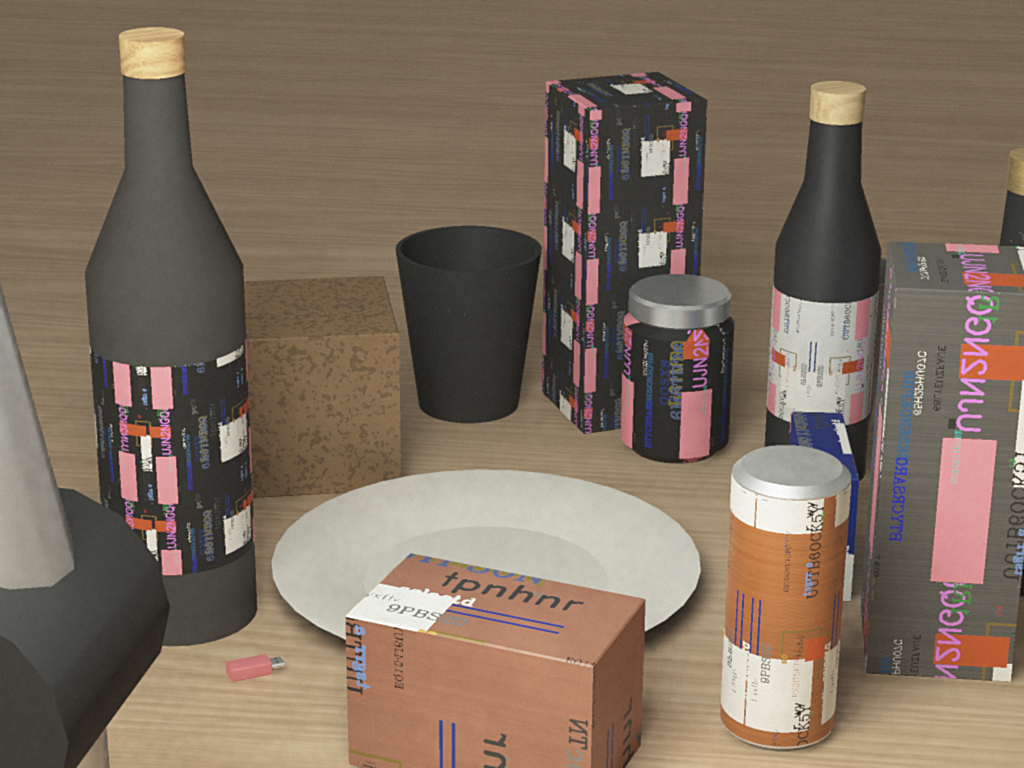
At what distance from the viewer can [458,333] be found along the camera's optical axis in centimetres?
134.1

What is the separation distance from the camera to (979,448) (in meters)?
1.035

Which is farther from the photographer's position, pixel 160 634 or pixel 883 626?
pixel 883 626

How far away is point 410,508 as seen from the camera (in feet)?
4.043

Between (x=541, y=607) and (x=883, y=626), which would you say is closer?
(x=541, y=607)

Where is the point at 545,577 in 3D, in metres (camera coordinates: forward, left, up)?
(1.171, -0.018, -0.102)

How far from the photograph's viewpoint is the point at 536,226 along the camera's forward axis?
1.736 meters

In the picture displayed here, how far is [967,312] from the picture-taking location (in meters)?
1.011

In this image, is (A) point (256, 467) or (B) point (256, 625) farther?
(A) point (256, 467)

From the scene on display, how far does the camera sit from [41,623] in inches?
28.08

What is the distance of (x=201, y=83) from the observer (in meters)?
2.141

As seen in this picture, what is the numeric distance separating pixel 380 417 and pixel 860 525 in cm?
27.7

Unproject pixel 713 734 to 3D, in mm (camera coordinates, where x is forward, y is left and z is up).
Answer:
(1032, -94, -163)

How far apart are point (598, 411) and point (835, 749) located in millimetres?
378

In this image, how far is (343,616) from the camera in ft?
3.643

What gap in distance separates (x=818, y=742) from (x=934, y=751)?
53 millimetres

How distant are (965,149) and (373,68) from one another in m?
0.603
